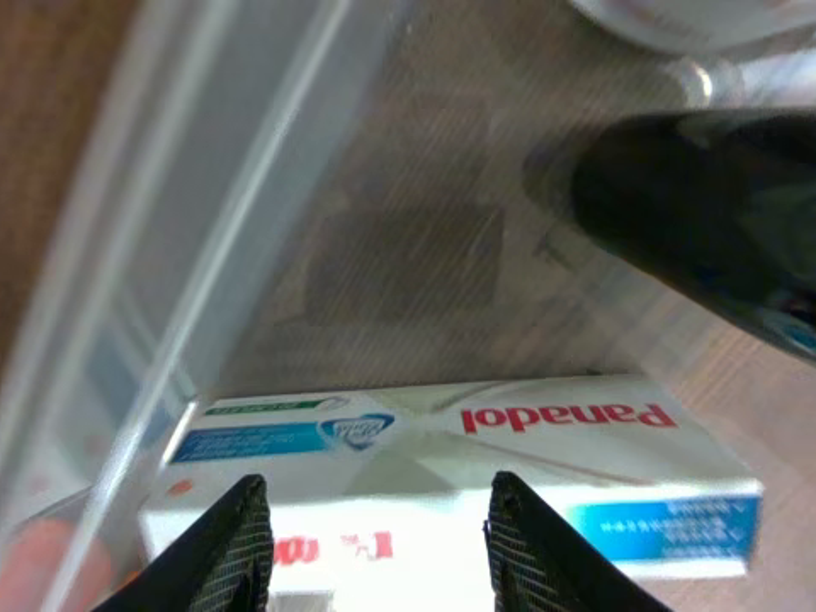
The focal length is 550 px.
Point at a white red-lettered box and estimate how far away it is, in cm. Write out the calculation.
Pixel: (379, 459)
Opposite edges: (144, 512), (755, 480)
Size in pixels = √((755 − 144)² + (512 − 480)²) = 612 px
Physical size ≈ 11.7 cm
Distance = focal length × physical size / size in pixels = 550 × 11.7 / 612 = 10.5 cm
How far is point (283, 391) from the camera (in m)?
0.160
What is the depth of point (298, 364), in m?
0.157
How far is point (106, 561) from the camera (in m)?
0.183
